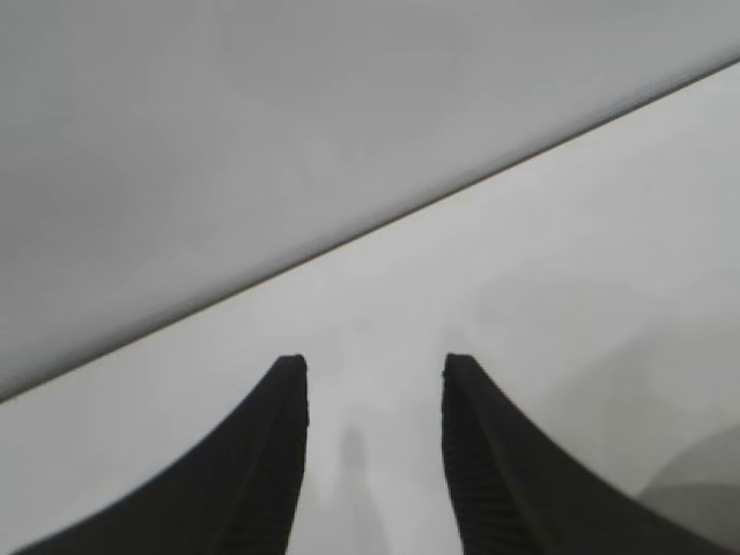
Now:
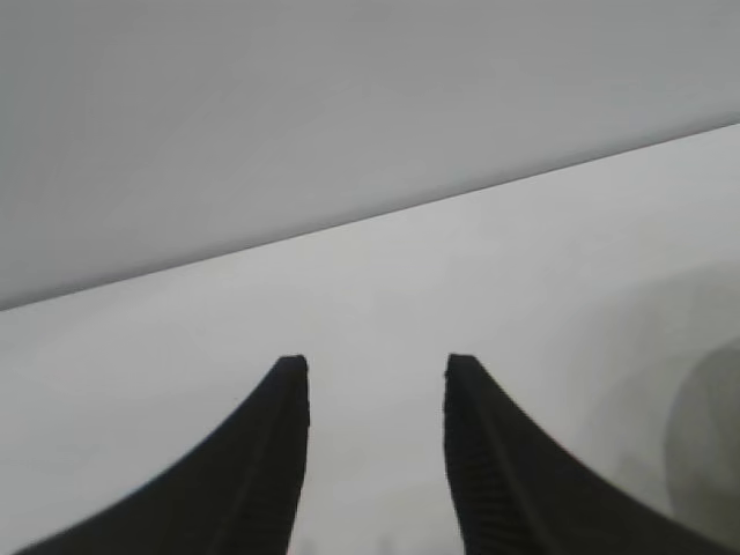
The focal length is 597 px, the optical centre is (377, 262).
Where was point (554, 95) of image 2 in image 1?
[383, 145]
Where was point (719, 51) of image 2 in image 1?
[584, 52]
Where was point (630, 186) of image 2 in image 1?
[491, 251]
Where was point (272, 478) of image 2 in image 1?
on the gripper
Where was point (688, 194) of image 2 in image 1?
[560, 255]
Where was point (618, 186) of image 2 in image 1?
[476, 253]
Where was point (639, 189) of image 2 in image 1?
[502, 253]
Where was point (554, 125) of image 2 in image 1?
[387, 176]
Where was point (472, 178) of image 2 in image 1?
[287, 258]
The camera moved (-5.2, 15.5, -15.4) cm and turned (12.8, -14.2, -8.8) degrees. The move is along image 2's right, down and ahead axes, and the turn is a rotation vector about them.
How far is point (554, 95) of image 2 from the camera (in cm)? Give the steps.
Match in image 1: (383, 145)
Lens distortion: small
Corrected for the turn = (383, 145) rotated by (-12.8, 14.2, 8.8) degrees = (541, 292)
Shift in y = 292 − 95 = 197 px
Pixels from centre = 292 − 262 = 30 px
Depth = (focal length × move down − pixels from centre × move ahead) / shift = (597 × 15.5 − 30 × (-15.4)) / 197 = (9253.5 − (-462)) / 197 = 9715.5 / 197 = 49.3 cm
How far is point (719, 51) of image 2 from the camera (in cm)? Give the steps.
Match in image 1: (584, 52)
Lens distortion: small
Corrected for the turn = (584, 52) rotated by (-12.8, 14.2, 8.8) degrees = (777, 224)
Shift in y = 224 − 51 = 173 px
Pixels from centre = 224 − 262 = -38 px
Depth = (focal length × move down − pixels from centre × move ahead) / shift = (597 × 15.5 − (-38) × (-15.4)) / 173 = (9253.5 − 585.2) / 173 = 8668.3 / 173 = 50.1 cm
